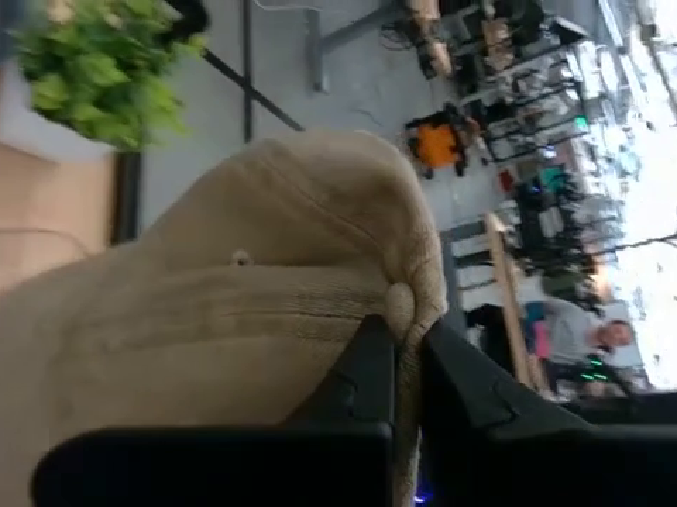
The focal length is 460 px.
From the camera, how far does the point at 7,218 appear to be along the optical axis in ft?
1.137

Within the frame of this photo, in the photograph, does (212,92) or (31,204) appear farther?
(212,92)

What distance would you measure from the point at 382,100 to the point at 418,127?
1.823 ft

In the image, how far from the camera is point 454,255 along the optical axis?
2.871 meters

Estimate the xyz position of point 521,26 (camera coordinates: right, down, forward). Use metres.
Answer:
(2.133, -2.653, 5.209)

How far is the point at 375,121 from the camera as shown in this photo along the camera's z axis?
12.178ft

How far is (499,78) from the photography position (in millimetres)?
5436

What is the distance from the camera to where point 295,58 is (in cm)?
277.3

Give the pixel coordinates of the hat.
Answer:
[186, 338]

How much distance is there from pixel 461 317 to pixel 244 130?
147.2cm

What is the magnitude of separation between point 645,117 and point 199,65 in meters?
4.145

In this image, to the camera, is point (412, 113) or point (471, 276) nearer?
point (471, 276)

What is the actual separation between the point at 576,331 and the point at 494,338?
45.7 centimetres

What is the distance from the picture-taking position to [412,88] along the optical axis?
4939 mm

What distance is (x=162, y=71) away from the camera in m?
0.327

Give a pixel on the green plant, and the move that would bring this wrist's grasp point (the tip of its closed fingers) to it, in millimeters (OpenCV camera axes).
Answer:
(106,64), offset (-162, -140, 185)

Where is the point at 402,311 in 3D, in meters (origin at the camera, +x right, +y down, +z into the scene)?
(0.014, 0.012, 0.096)

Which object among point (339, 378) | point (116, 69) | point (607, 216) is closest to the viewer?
point (339, 378)

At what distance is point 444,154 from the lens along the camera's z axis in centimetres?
430.1
